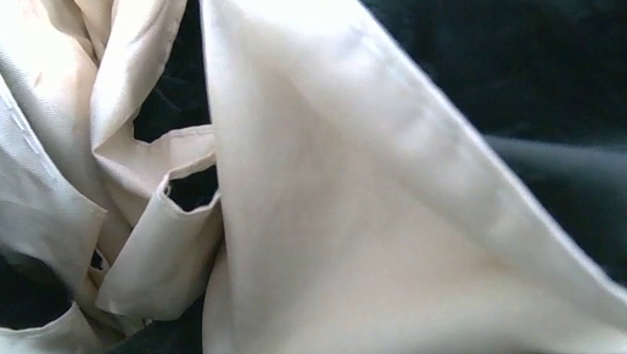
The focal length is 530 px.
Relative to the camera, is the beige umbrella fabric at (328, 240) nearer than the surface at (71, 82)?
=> yes
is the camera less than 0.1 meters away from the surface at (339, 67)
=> yes
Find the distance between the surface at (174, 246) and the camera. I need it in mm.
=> 91
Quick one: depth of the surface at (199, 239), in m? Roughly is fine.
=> 0.09
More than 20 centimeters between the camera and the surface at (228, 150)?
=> no
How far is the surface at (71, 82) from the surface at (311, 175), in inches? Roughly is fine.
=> 2
